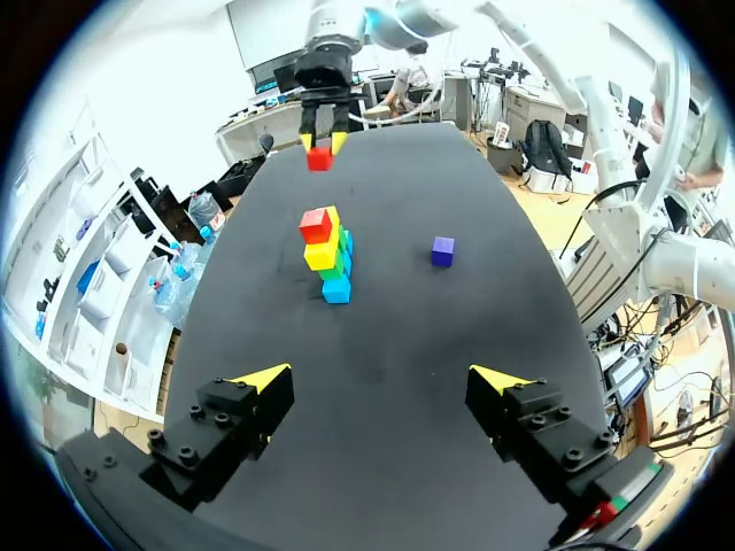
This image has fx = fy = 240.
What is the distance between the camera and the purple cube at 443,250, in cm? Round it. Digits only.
33
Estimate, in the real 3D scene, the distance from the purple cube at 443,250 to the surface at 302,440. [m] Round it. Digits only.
0.31
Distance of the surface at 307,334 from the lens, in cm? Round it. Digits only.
32
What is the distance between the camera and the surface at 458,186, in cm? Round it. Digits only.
47
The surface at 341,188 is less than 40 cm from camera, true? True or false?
False
